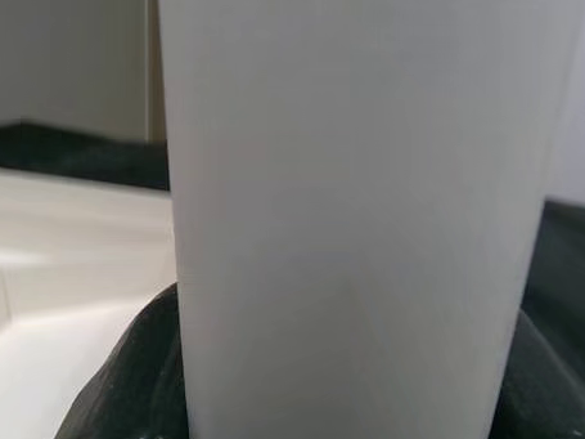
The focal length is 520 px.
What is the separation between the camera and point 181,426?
0.058m

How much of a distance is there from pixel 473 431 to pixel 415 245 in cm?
2.3

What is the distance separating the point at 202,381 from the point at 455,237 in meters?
0.031

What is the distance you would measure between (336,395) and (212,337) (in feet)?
0.047

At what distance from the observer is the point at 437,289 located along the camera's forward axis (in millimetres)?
53

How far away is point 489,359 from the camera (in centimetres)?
5.6

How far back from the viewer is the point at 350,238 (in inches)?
2.05

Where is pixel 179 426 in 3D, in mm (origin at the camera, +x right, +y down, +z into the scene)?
(-13, 23, 57)

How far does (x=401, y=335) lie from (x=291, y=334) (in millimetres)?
11

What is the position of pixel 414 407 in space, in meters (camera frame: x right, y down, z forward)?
(0.013, 0.019, 0.054)

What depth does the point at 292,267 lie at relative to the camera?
0.052 meters

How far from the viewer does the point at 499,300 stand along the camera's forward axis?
0.056m

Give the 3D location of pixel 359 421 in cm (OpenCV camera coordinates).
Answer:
(0.7, 2.1, 5.4)

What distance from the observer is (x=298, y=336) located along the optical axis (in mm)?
53

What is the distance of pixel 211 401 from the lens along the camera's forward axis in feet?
0.185

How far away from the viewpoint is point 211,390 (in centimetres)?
5.6
